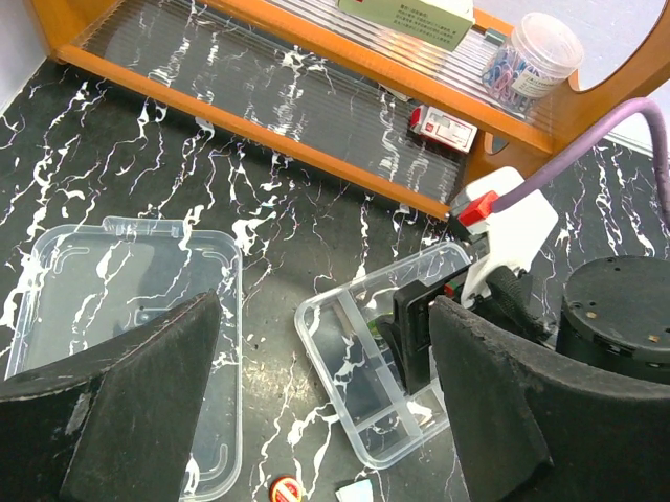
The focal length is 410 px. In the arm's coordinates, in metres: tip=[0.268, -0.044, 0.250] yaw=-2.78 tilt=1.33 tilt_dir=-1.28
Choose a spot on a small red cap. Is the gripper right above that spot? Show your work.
Small red cap: at (479, 209)
Going straight down, the gripper lands at: (249, 388)
Error right in the picture: about 0.095 m
Error up in the picture: about 0.071 m
Picture right, in the arm's axes = (cos(yaw), sin(yaw)) = (cos(-2.78), sin(-2.78)) = (-0.935, -0.354)
Picture up, in the arm's axes = (-sin(yaw), cos(yaw)) = (0.354, -0.935)
Move = error right * picture right + error up * picture up = 0.095 * (-0.935, -0.354) + 0.071 * (0.354, -0.935) = (-0.064, -0.100) m
Target = tip + move = (0.268, -0.044) + (-0.064, -0.100) = (0.204, -0.144) m
Length of the move = sqrt((-0.064)^2 + (-0.100)^2) = 0.119 m
Lined up (within 0.02 m)? 0.119 >= 0.02, so no
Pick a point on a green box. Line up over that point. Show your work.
Green box: at (443, 25)
Going straight down, the gripper lands at: (249, 388)
Error right in the picture: about 0.116 m
Error up in the picture: about 0.272 m
Picture right, in the arm's axes = (cos(yaw), sin(yaw)) = (cos(-2.78), sin(-2.78)) = (-0.935, -0.354)
Picture up, in the arm's axes = (-sin(yaw), cos(yaw)) = (0.354, -0.935)
Move = error right * picture right + error up * picture up = 0.116 * (-0.935, -0.354) + 0.272 * (0.354, -0.935) = (-0.012, -0.295) m
Target = tip + move = (0.268, -0.044) + (-0.012, -0.295) = (0.256, -0.339) m
Length of the move = sqrt((-0.012)^2 + (-0.295)^2) = 0.295 m
Lined up already (within 0.02 m)? 0.295 >= 0.02, so no
